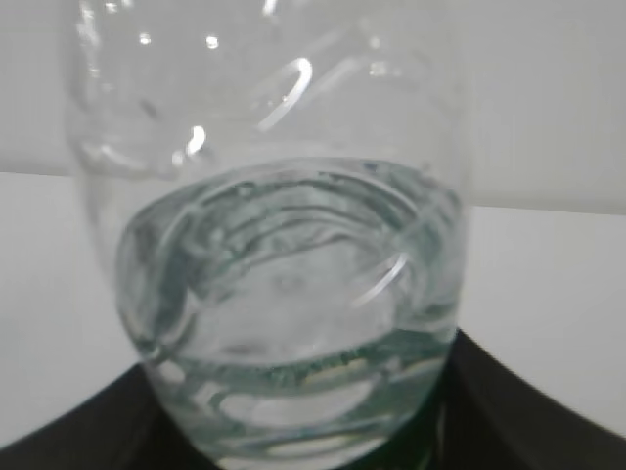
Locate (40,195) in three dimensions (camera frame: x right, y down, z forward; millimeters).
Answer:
(-300, -24, 528)

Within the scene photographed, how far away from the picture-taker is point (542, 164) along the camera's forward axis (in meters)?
0.414

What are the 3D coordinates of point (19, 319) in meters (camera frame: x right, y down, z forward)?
(-0.216, 0.074, 0.353)

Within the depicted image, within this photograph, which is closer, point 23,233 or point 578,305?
point 578,305

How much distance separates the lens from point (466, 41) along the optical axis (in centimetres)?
37.1

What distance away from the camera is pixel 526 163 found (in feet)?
1.365

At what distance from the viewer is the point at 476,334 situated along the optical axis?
0.305 metres

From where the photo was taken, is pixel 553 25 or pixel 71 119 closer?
pixel 553 25

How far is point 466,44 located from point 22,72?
425 mm

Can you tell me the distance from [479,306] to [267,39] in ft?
0.861

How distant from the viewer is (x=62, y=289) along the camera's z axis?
38.0 cm

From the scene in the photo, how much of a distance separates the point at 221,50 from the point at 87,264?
8.34 inches

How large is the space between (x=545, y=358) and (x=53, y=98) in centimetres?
50.1

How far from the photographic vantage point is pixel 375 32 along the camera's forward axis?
0.377 m

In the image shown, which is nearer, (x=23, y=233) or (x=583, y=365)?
(x=583, y=365)

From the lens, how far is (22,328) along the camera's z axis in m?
0.344

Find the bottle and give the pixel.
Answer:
(285,284)

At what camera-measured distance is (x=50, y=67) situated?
0.477 meters
